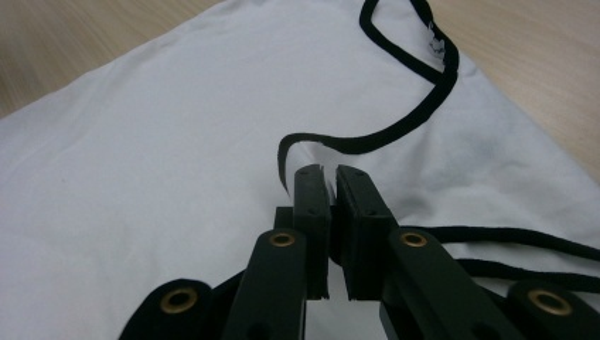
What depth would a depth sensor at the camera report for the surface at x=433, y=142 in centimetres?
16.9
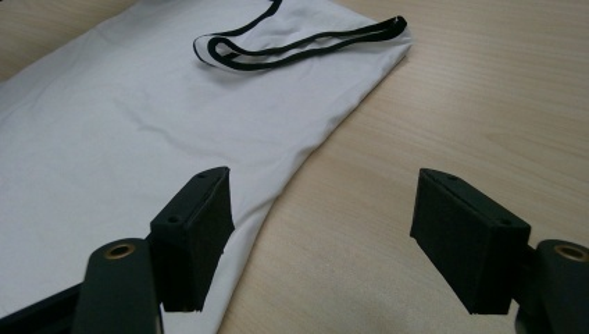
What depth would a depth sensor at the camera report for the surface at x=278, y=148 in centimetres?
20.8
